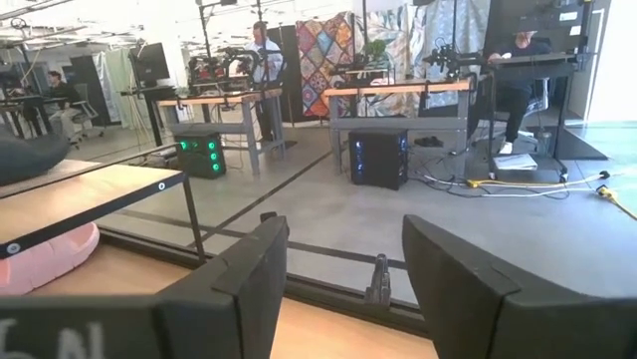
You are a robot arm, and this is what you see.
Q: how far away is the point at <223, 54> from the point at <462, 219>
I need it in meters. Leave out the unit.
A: 2.87
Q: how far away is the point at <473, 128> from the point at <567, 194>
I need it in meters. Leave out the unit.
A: 0.89
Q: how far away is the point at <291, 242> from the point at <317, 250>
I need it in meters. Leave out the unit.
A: 0.21
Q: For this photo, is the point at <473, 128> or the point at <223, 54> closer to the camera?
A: point at <473, 128>
